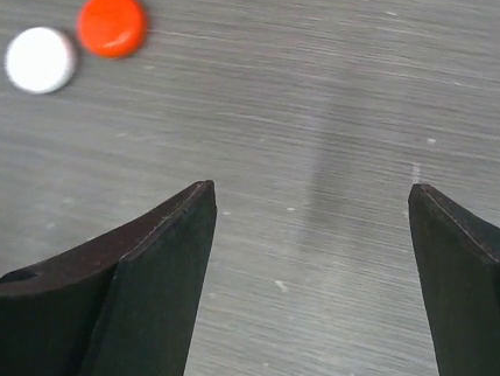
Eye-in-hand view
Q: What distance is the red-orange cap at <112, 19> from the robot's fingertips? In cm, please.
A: 24.8
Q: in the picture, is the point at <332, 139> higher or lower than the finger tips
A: higher
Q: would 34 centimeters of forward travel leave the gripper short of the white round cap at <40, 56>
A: no
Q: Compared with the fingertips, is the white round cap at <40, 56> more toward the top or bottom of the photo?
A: top
